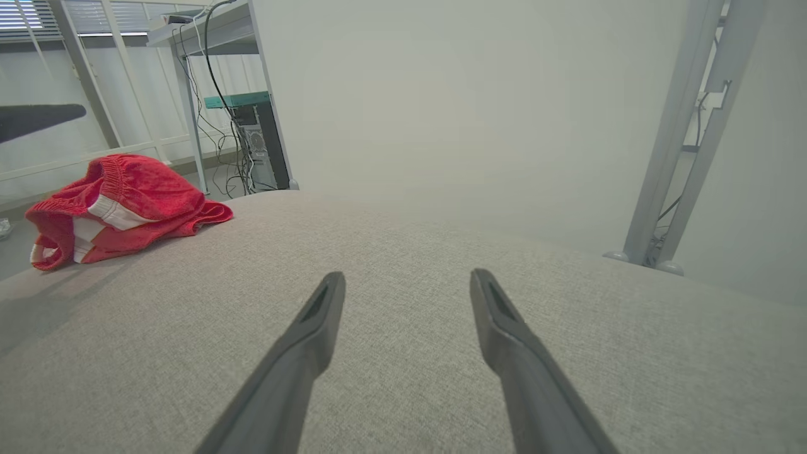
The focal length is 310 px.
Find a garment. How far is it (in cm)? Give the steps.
Pixel: (120, 202)
Endpoints: (108, 155), (136, 252)
Span in pixels = √((136 - 108)² + (252 - 155)²) = 101 px
Physical span ≈ 10.0 cm
Distance from the camera = focal length × physical span / span in pixels = 310 × 10.0 / 101 = 30.7 cm
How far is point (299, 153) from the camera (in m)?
0.963
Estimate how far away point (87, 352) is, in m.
0.201
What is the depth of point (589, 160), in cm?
48.3
